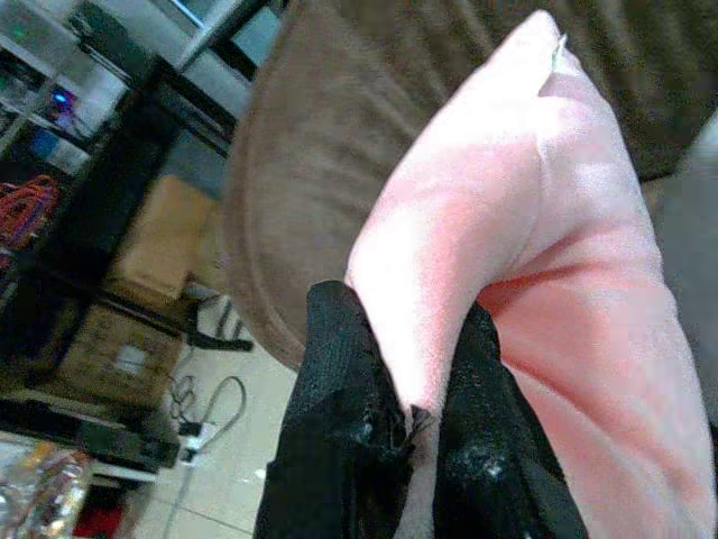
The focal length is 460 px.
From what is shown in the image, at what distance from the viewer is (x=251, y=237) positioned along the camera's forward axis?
47.2 cm

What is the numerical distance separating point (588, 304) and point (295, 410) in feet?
0.280

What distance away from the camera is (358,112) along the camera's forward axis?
18.14 inches

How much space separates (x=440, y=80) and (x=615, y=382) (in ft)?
1.271

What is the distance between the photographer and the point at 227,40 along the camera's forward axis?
751mm

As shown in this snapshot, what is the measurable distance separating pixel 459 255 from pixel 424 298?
0.011 metres

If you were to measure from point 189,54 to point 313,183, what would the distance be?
18.39 inches

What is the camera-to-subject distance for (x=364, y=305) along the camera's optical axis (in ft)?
0.234

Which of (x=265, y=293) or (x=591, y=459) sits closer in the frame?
(x=591, y=459)

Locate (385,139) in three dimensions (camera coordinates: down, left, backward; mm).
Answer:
(-128, -25, -467)

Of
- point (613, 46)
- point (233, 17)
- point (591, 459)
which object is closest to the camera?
point (591, 459)

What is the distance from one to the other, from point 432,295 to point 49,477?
63.21 inches

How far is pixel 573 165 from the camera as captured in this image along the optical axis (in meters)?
0.120

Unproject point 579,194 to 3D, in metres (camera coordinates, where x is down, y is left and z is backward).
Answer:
(-0.018, -0.057, -0.119)

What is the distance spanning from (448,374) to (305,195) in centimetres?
42.5

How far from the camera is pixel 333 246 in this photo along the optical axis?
0.481 metres

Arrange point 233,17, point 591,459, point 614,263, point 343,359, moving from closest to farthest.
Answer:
point 343,359, point 591,459, point 614,263, point 233,17

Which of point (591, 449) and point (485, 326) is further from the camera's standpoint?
point (591, 449)

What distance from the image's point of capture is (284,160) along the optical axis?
47.0 cm

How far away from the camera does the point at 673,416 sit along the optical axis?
10.2 cm

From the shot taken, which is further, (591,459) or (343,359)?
(591,459)

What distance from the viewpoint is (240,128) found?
501 millimetres

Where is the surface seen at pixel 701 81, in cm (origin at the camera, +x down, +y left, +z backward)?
(-14.3, -26.6, -35.8)
